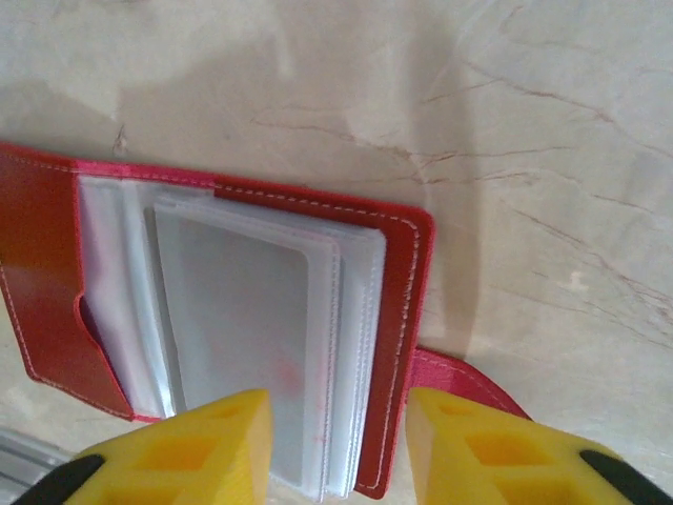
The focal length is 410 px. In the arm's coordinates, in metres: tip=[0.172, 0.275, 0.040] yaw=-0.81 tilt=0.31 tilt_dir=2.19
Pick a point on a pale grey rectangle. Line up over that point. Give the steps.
Pale grey rectangle: pixel (237, 316)
Going straight down, the gripper lands at: (358, 361)
Gap right in the image: about -0.034 m
Gap up in the image: about 0.008 m
Image right, in the arm's axes = (cos(yaw), sin(yaw)) = (cos(-0.81), sin(-0.81)) = (0.689, -0.724)
Image up, in the arm's axes = (-sin(yaw), cos(yaw)) = (0.724, 0.689)
Move = gap right * image right + gap up * image up = -0.034 * (0.689, -0.724) + 0.008 * (0.724, 0.689) = (-0.018, 0.030) m
Target = tip + move = (0.172, 0.275) + (-0.018, 0.030) = (0.154, 0.305) m
Distance to move = sqrt((-0.018)^2 + 0.030^2) = 0.035 m
Lined up already (within 0.02 m)? 0.035 >= 0.02, so no
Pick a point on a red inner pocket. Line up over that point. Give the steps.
Red inner pocket: pixel (46, 284)
Going straight down, the gripper lands at: (358, 361)
Gap right in the image: about -0.106 m
Gap up in the image: about 0.007 m
Image right, in the arm's axes = (cos(yaw), sin(yaw)) = (cos(-0.81), sin(-0.81)) = (0.689, -0.724)
Image up, in the arm's axes = (-sin(yaw), cos(yaw)) = (0.724, 0.689)
Move = gap right * image right + gap up * image up = -0.106 * (0.689, -0.724) + 0.007 * (0.724, 0.689) = (-0.068, 0.082) m
Target = tip + move = (0.172, 0.275) + (-0.068, 0.082) = (0.104, 0.357) m
Distance to move = sqrt((-0.068)^2 + 0.082^2) = 0.107 m
Lined up already (within 0.02 m)? 0.107 >= 0.02, so no
